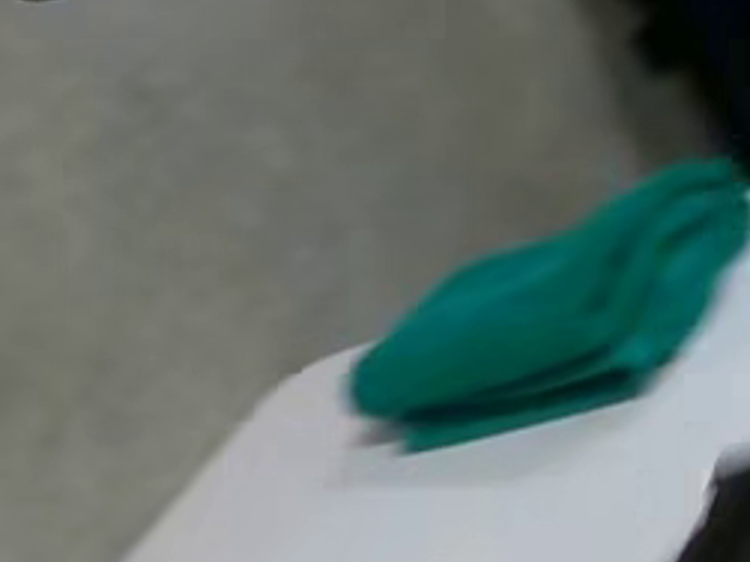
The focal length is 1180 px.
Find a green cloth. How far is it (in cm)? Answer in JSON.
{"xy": [557, 327], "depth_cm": 59.7}
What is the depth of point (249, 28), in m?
1.13
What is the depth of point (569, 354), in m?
0.60
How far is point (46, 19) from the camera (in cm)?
95.1
